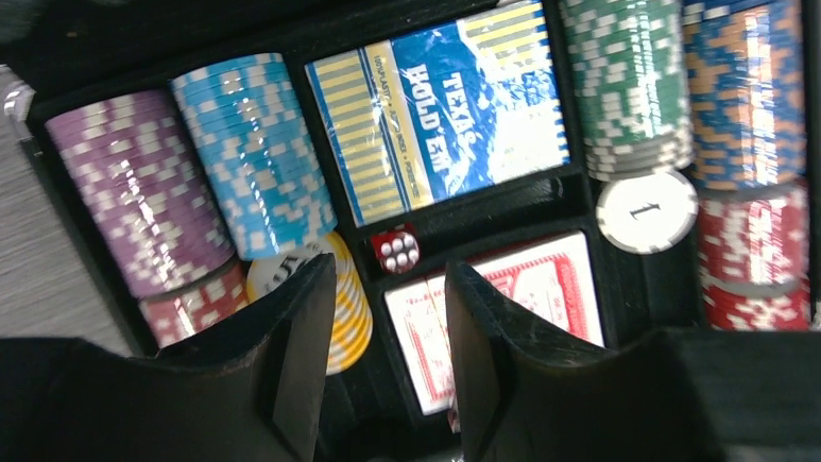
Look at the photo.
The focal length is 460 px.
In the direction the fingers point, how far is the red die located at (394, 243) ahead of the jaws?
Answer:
2.9 centimeters
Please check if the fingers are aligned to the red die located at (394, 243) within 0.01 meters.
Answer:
no
